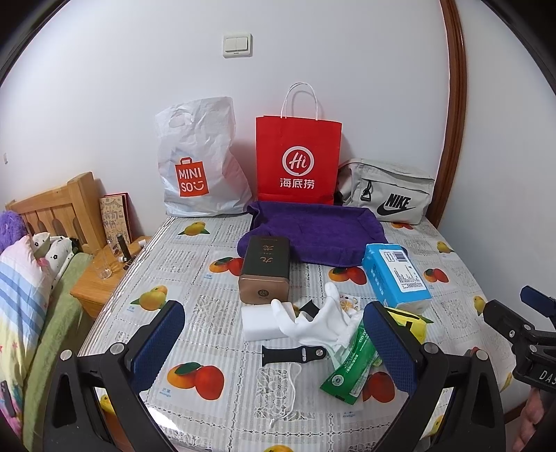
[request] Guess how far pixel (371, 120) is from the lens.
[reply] The depth is 22.6in.
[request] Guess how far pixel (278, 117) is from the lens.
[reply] The depth is 19.2in.
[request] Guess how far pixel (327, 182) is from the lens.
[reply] The depth is 22.7in.
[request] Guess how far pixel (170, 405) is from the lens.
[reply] The depth is 7.8in.
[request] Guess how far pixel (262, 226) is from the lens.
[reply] The depth is 21.4in.
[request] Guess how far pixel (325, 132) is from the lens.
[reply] The depth is 19.6in.
